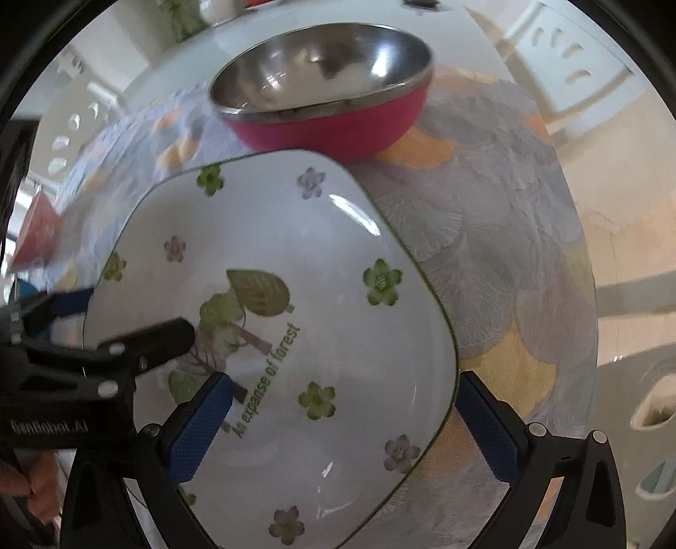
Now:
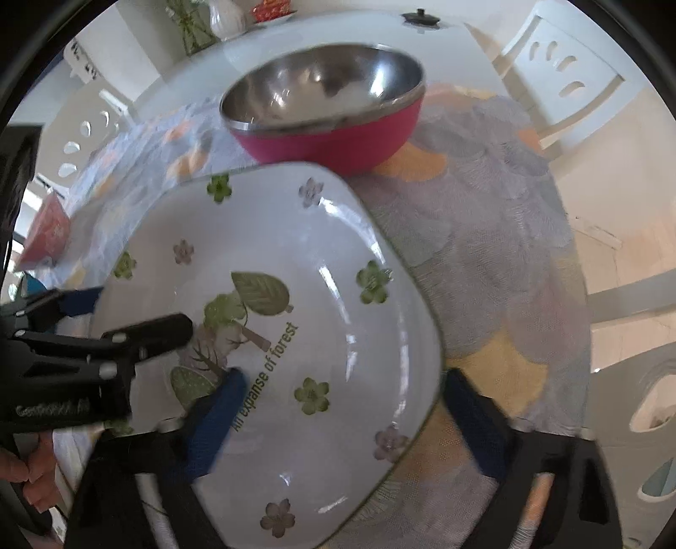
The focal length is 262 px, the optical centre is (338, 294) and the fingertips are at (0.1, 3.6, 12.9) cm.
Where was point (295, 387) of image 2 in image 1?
[299, 392]
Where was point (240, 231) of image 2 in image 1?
[235, 224]
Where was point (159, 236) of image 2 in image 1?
[149, 233]
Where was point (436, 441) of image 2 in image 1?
[445, 443]
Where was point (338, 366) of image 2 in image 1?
[345, 370]
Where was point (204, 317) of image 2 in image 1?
[200, 319]
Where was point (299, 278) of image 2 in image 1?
[299, 276]
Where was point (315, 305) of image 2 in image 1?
[318, 305]
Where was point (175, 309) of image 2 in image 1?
[173, 314]
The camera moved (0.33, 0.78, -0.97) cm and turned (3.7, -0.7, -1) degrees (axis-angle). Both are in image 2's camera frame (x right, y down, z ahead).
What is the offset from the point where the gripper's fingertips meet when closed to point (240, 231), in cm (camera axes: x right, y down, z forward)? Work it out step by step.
Match in image 1: (235, 224)
Lens distortion: small
With the camera's turn undone = (235, 224) rotated by (-3.7, 0.7, 1) degrees = (241, 240)
Parallax in y = 240 - 231 = 9 px, too small to triangulate
Estimated depth ≈ 13.5 cm
Right of the camera ≈ -5.5 cm
Down from the camera ≈ -3.5 cm
From the fingertips = (right, down, depth) - fingertips = (-5.5, -3.5, 13.5) - (0.1, 3.6, 12.9) = (-5.6, -7.1, 0.6) cm
Between the fingers? no
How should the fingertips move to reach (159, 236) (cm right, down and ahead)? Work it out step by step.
Match in image 1: (149, 233)
Lens distortion: too large to triangulate
Estimated depth ≈ 12.8 cm
Right of the camera ≈ -10.8 cm
Down from the camera ≈ -3.5 cm
From the fingertips = (right, down, depth) - fingertips = (-10.8, -3.5, 12.8) - (0.1, 3.6, 12.9) = (-10.9, -7.1, -0.1) cm
Between the fingers? no
